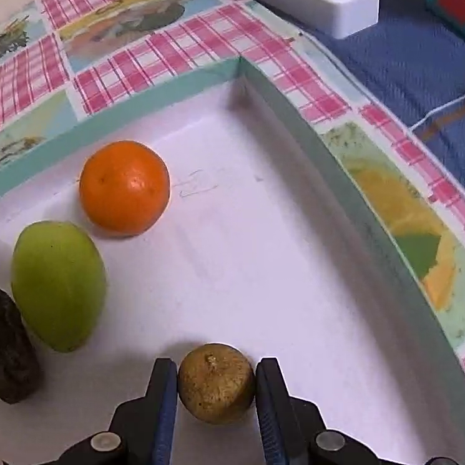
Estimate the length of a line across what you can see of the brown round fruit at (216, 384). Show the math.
Physical span: about 2.6 cm
Opposite edges: (216, 343), (216, 424)
Span in the image = 424 - 343 = 81 px
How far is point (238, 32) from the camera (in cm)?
20.3
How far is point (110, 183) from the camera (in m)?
0.142
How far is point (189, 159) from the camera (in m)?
0.178
